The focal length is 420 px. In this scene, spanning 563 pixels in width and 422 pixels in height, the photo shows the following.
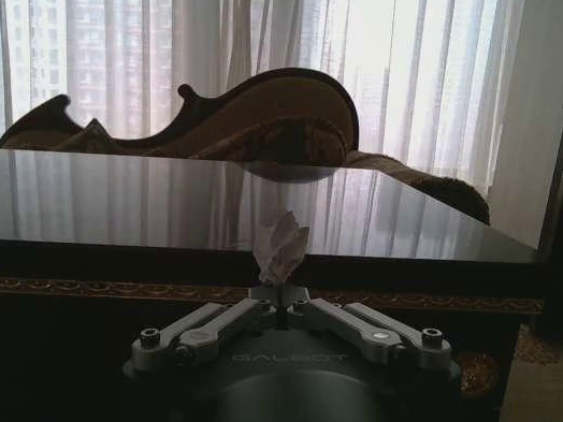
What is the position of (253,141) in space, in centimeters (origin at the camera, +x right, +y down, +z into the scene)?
(-11.4, -27.9, 166.1)

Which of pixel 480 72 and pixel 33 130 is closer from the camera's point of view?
pixel 33 130

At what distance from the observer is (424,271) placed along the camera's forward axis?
319 millimetres

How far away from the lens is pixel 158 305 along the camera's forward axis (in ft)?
0.992

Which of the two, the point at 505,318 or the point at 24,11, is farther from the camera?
the point at 24,11

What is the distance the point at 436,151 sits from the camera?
8.685ft

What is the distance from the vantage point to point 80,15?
2215 mm

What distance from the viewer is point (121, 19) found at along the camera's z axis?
2.249 m

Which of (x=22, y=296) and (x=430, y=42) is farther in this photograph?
(x=430, y=42)

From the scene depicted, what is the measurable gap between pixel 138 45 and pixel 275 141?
47.73 inches

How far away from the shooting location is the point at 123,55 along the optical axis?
7.531 ft

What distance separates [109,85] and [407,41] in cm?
176.2

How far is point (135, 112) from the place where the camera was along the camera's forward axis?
2377 millimetres

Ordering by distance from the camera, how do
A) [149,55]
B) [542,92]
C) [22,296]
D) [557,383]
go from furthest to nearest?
[149,55] → [542,92] → [557,383] → [22,296]

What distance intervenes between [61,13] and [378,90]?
1.862 m

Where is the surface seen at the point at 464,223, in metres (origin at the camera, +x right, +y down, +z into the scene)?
(0.182, 0.012, 0.428)

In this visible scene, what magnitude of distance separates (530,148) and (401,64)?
90.8 centimetres

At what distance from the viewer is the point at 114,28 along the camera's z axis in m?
2.255

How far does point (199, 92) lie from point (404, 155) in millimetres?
1289

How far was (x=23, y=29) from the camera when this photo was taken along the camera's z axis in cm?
219.3

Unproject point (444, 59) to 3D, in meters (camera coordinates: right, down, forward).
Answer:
(0.965, -0.903, 2.512)

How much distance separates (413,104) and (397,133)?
193mm

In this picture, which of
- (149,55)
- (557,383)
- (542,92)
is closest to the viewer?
(557,383)
